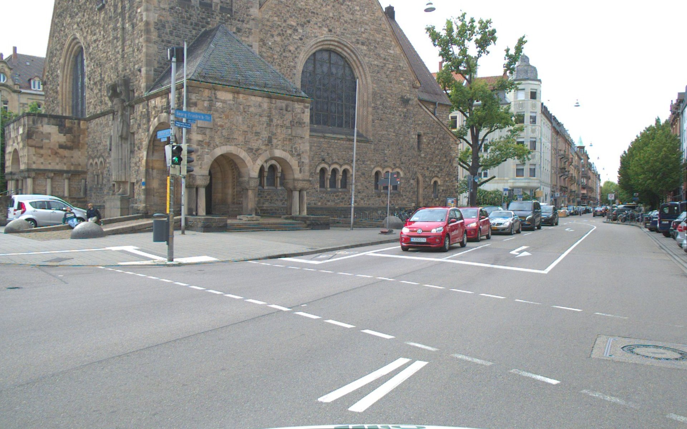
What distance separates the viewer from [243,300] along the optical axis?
9336mm

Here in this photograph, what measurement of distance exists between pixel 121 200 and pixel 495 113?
1915 inches

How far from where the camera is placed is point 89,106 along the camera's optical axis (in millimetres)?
38617

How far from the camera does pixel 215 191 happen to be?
1367 inches

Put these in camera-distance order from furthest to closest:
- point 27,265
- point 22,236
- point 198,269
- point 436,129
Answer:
point 436,129 → point 22,236 → point 27,265 → point 198,269

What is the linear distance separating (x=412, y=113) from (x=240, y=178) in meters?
21.0

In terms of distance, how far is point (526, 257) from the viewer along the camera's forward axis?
57.5 feet

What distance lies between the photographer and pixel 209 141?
27.7 meters

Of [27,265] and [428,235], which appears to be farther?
[428,235]

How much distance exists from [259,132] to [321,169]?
12416mm

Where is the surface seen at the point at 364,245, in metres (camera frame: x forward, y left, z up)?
(23.01, -0.62, -1.30)

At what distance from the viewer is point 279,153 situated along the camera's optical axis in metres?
30.4

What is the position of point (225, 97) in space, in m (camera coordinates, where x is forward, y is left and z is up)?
(28.28, 6.04, 5.32)

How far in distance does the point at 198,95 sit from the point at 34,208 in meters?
11.0

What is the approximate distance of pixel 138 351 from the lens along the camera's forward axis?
5.87 meters

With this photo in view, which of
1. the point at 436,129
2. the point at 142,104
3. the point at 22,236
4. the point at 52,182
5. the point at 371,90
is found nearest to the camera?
the point at 22,236

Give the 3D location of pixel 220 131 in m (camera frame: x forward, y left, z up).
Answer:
(28.13, 6.25, 3.71)

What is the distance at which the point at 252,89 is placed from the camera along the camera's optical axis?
29.3 m

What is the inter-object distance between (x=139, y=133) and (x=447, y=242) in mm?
20102

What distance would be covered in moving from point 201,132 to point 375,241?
10.00 metres

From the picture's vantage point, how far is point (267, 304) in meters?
8.84

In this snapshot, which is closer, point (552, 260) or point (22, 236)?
point (552, 260)

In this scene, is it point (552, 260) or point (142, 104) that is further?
point (142, 104)
